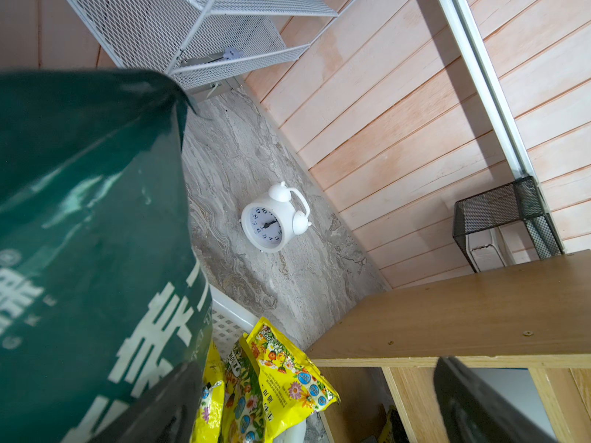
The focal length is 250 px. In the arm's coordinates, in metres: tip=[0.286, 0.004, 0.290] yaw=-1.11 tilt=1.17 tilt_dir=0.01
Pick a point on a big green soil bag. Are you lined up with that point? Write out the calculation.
Big green soil bag: at (52, 271)
Spot straight below the gripper: (136, 371)
Offset right in the image ≈ -0.081 m
Offset up in the image ≈ 0.018 m
Image right, in the arm's axes = (cos(yaw), sin(yaw)) = (cos(-1.11), sin(-1.11)) = (0.445, -0.896)
Image up, in the arm's axes = (-sin(yaw), cos(yaw)) = (0.896, 0.445)
Move = offset right × image right + offset up × image up = -0.081 × (0.445, -0.896) + 0.018 × (0.896, 0.445) = (-0.020, 0.081) m
New position = tip + move = (0.286, 0.004) + (-0.020, 0.081) = (0.266, 0.085) m
Length of the move = √((-0.020)² + 0.081²) = 0.083 m
Lined up (within 0.02 m)? 0.083 ≥ 0.02, so no
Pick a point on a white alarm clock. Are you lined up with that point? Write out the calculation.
White alarm clock: at (271, 220)
Spot straight below the gripper: (136, 371)
Offset right in the image ≈ 0.112 m
Offset up in the image ≈ 0.196 m
Image right, in the arm's axes = (cos(yaw), sin(yaw)) = (cos(-1.11), sin(-1.11)) = (0.445, -0.896)
Image up, in the arm's axes = (-sin(yaw), cos(yaw)) = (0.896, 0.445)
Move = offset right × image right + offset up × image up = 0.112 × (0.445, -0.896) + 0.196 × (0.896, 0.445) = (0.225, -0.013) m
New position = tip + move = (0.286, 0.004) + (0.225, -0.013) = (0.511, -0.009) m
Length of the move = √(0.225² + (-0.013)²) = 0.225 m
Lined up (within 0.02 m)? 0.225 ≥ 0.02, so no
